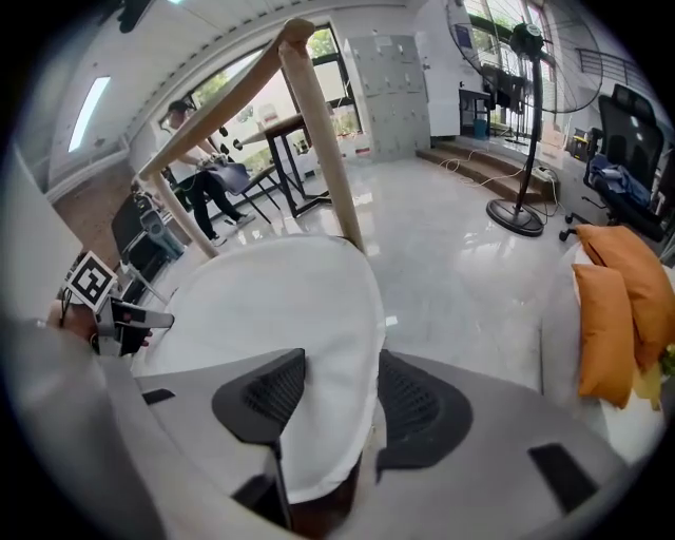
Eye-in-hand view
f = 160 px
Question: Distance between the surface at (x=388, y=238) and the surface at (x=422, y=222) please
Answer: 0.32 m

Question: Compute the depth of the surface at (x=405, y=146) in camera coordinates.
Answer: 2.37 m

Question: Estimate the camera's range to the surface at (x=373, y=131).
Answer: 2.19 m

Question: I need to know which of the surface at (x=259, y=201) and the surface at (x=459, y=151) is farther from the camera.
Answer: The surface at (x=259, y=201)

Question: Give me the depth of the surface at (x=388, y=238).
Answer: 1.06 m

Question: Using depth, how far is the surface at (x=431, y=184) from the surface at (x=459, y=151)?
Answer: 1.19 m

